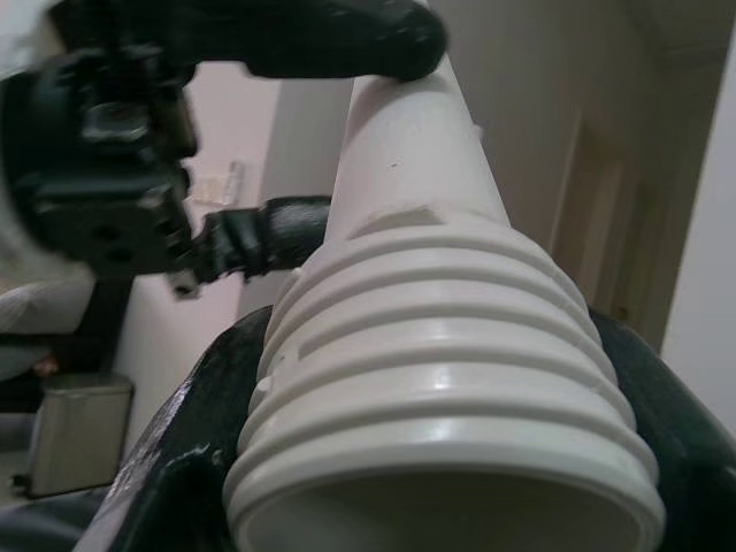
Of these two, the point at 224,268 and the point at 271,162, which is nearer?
the point at 224,268

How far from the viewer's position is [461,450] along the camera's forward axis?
5.1 centimetres

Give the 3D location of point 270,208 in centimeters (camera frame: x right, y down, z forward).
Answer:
(-3.1, -1.9, 14.7)

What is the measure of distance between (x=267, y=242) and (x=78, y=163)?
54mm

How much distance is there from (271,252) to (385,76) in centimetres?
6.5

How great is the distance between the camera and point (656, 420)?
6.1 centimetres

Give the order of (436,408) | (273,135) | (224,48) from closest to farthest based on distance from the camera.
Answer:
(436,408) → (224,48) → (273,135)

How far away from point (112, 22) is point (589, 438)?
117 mm

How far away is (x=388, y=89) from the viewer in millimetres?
105

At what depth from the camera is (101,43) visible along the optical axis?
101 mm

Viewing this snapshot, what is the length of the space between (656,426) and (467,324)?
3.0 centimetres

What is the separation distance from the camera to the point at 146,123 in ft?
0.35

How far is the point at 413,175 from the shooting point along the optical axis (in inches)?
3.03

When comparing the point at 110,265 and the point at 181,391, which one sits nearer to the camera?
the point at 181,391

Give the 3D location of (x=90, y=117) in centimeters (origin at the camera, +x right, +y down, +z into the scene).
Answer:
(-6.4, -3.5, 10.5)

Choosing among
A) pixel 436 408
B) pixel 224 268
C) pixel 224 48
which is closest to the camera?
pixel 436 408

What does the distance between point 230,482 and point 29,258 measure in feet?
0.31

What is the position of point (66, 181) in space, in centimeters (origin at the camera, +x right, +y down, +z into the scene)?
(-6.9, -2.0, 10.5)

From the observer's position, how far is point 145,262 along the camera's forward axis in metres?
0.12

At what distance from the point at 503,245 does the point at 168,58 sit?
85mm

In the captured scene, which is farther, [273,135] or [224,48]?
[273,135]

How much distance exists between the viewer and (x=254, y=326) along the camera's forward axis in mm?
77

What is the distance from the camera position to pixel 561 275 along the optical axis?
6.5 cm
